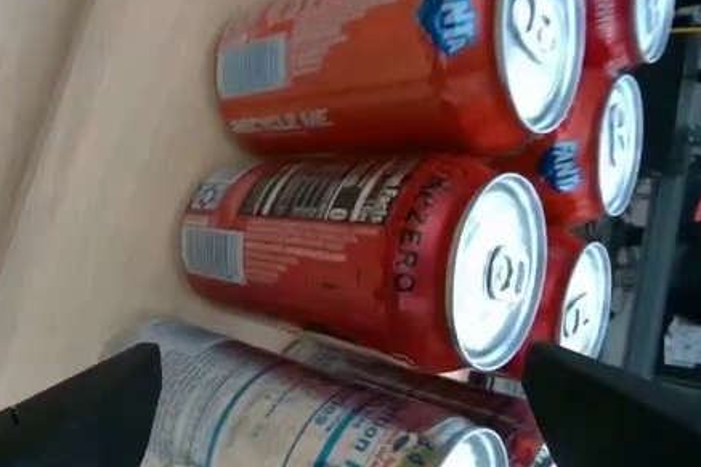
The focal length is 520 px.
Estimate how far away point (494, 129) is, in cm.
14.2
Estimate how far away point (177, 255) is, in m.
0.21
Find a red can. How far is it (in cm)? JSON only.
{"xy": [397, 64], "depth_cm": 14.1}
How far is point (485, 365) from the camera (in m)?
0.13
